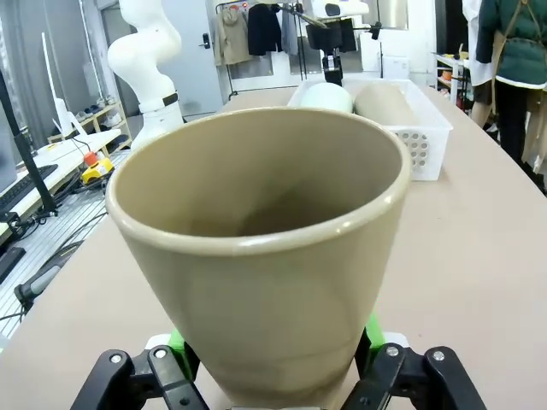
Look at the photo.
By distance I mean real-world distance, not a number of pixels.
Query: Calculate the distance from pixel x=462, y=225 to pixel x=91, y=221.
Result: 0.744 metres.
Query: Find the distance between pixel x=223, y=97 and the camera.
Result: 3.731 metres.
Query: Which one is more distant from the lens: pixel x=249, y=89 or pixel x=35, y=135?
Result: Pixel x=249, y=89.
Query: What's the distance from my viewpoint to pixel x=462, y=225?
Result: 0.283 metres.
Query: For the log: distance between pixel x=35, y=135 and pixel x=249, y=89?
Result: 2.664 metres.
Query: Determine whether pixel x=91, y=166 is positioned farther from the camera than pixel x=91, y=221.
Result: Yes.
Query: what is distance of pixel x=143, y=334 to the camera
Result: 0.223 metres.
